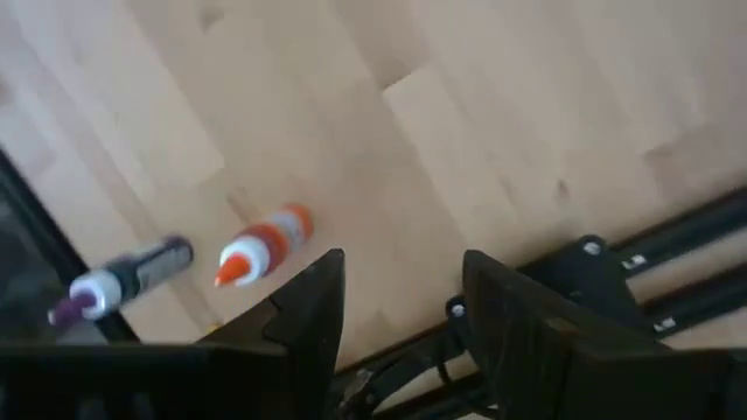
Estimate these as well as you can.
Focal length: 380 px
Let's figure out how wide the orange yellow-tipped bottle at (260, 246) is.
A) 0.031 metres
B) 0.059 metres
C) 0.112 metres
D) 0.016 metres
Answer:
A) 0.031 metres
